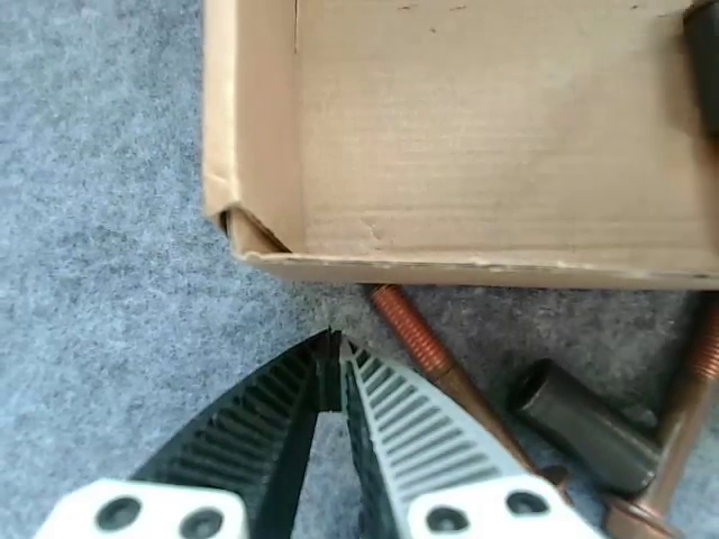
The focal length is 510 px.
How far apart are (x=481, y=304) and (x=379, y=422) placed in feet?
0.190

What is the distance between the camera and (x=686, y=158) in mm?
136

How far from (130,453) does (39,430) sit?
0.080 ft

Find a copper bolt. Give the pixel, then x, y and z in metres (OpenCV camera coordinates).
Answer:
(421, 336), at (0.018, 0.019, 0.129)

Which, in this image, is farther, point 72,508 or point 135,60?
point 135,60

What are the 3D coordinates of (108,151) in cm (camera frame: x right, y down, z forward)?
(-6.6, -3.0, 13.8)

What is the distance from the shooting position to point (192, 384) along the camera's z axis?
0.134 metres

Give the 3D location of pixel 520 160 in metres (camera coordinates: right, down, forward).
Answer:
(0.045, -0.027, 0.134)

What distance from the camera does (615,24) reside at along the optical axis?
0.139 m

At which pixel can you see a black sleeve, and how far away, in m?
(585, 427), 0.123 m

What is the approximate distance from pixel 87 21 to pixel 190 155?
0.049 metres

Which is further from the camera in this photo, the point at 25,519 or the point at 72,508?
the point at 25,519

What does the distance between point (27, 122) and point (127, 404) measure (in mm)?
81

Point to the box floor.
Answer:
(473, 135)

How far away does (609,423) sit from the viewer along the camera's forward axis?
12.3cm

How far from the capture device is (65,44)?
142mm

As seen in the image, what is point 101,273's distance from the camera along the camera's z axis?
134 millimetres

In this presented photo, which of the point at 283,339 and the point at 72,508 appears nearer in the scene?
the point at 72,508

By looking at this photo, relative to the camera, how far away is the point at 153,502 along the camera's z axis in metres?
0.070

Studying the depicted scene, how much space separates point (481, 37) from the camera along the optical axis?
13.7cm
